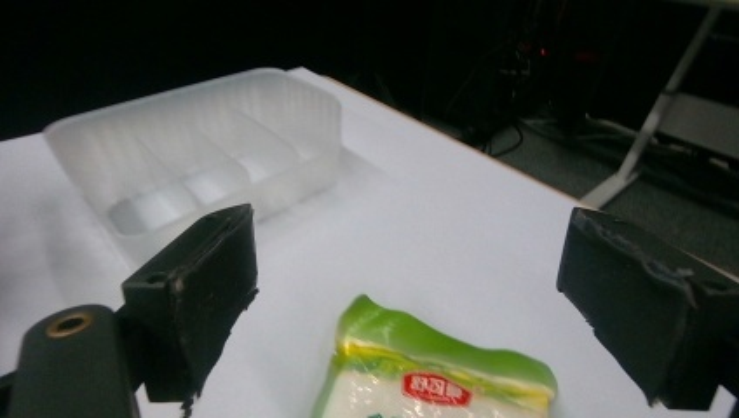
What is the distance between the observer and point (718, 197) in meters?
1.510

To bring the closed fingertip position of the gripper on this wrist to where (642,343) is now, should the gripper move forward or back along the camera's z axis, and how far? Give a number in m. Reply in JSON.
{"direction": "back", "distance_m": 0.045}

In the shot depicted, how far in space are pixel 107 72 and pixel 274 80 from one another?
0.716m

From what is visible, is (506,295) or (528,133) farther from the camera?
(528,133)

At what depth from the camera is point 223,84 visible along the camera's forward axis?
0.415 m

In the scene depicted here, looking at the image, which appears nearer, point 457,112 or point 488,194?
point 488,194

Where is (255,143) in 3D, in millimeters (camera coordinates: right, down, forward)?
(-123, -70, 411)

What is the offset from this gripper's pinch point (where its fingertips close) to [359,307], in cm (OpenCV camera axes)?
(-1.5, 6.6, 16.5)

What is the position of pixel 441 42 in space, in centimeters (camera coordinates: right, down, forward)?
(29.4, -66.9, 152.1)

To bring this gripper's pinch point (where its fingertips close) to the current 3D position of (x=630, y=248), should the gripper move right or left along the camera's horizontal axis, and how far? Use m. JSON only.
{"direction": "right", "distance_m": 0.040}

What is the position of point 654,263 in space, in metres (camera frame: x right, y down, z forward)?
(0.049, 0.009, 0.064)

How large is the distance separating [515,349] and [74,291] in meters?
0.346

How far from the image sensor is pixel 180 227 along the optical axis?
0.299 metres

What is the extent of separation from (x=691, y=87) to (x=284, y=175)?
5.582 feet

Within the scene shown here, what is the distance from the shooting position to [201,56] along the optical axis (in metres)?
1.050

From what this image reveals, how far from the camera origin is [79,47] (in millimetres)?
845

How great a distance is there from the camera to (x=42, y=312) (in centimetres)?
28.5

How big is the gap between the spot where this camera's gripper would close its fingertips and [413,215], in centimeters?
28.1

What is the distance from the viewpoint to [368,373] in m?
0.235

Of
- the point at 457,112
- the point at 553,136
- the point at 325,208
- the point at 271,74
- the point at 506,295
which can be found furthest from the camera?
the point at 553,136

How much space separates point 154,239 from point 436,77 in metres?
1.508

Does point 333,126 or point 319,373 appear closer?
point 319,373

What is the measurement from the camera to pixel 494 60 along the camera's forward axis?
149.1 cm

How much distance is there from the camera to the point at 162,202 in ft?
1.277

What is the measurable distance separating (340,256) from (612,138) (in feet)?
6.582

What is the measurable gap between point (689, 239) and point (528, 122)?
0.902m

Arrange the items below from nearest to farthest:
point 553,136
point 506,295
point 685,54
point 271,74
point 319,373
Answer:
point 319,373
point 506,295
point 271,74
point 685,54
point 553,136
